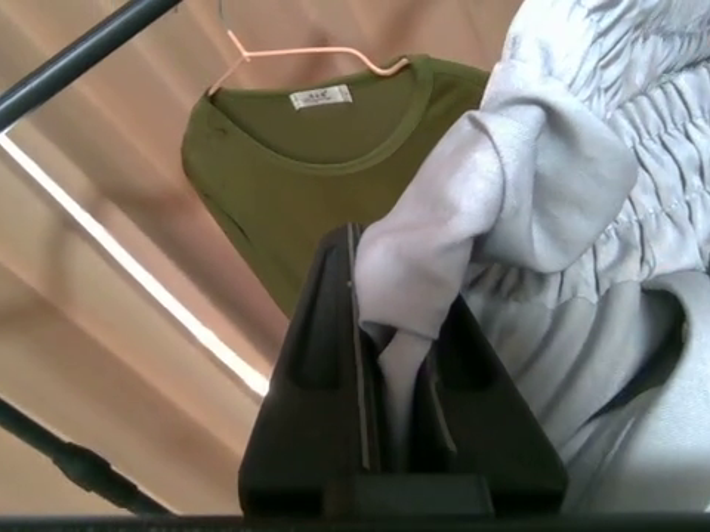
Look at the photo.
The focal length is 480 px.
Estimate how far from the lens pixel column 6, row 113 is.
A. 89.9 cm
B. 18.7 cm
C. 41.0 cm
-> C
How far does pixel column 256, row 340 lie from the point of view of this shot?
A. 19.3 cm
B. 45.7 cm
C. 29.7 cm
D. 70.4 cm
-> D
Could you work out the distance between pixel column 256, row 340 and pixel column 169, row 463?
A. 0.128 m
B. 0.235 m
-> B
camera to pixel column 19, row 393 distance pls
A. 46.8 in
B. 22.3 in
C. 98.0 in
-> B
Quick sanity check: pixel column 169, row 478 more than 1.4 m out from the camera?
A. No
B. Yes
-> A
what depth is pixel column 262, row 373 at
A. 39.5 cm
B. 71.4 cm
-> B
